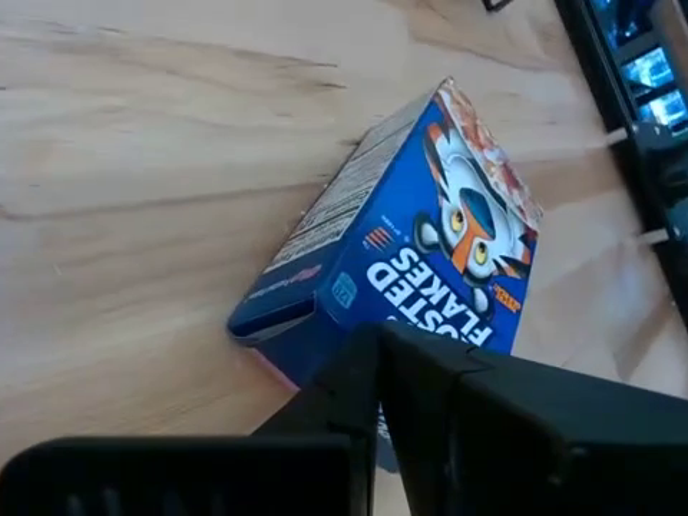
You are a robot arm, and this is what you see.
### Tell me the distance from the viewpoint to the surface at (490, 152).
About 182 millimeters.

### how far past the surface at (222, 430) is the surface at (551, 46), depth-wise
About 314 millimeters.

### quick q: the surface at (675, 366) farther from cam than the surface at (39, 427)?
Yes.

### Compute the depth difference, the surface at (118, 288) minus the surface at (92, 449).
About 73 millimeters.

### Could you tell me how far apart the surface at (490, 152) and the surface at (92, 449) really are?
About 175 millimeters.

